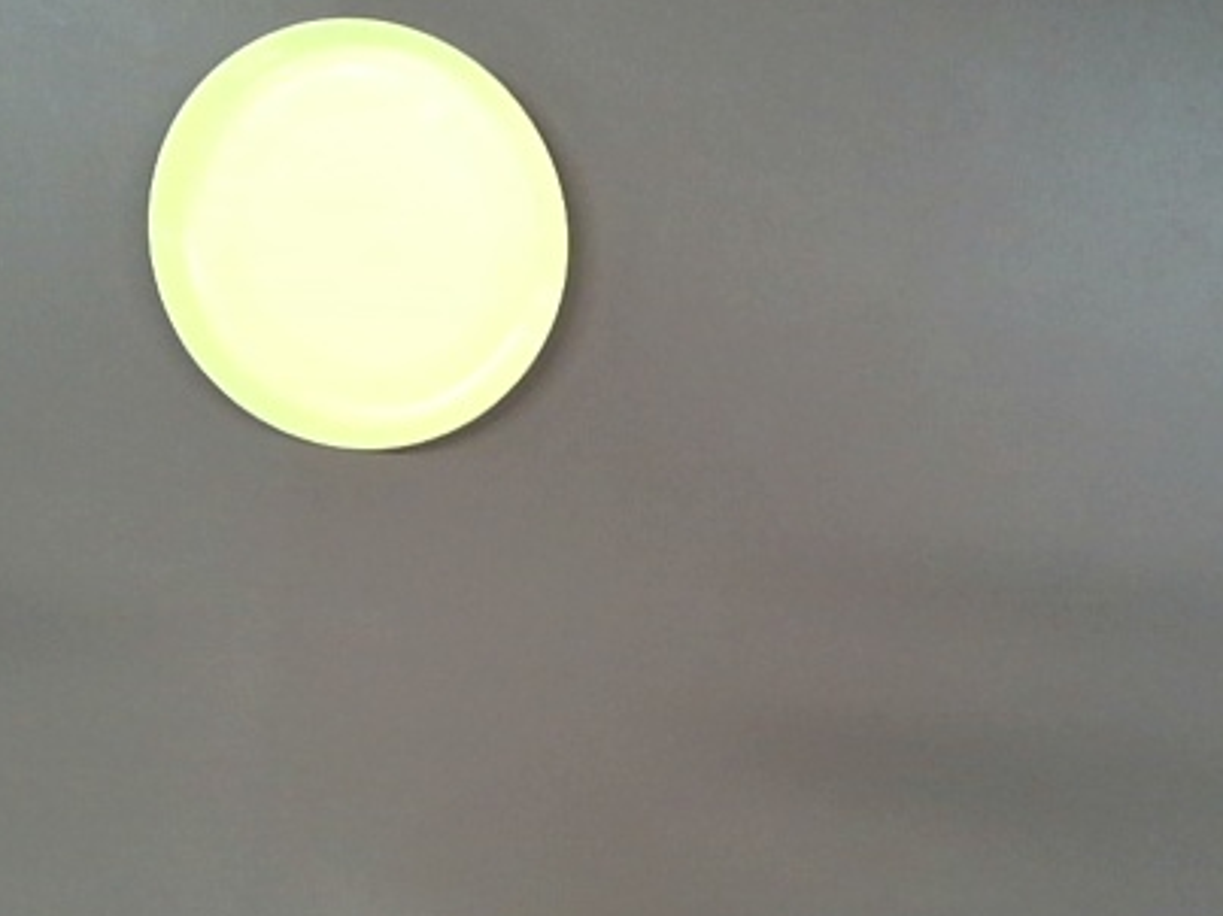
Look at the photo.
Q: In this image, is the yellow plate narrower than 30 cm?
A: Yes.
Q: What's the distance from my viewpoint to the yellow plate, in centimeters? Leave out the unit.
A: 53.0
